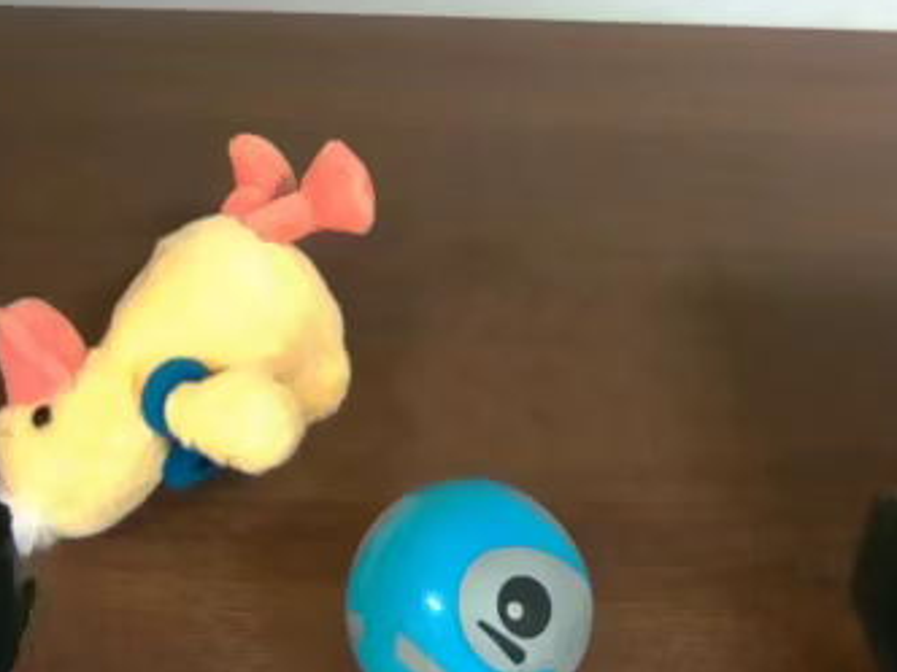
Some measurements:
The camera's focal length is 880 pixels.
Which direction, left or right as seen in the image, should the blue ball at x=468, y=597 be nudged to get it closer to the yellow plush duck at x=166, y=381?
=> Left
To tow the yellow plush duck at x=166, y=381 farther from the blue ball at x=468, y=597, which way should the robot drag it, right or left?
=> Left
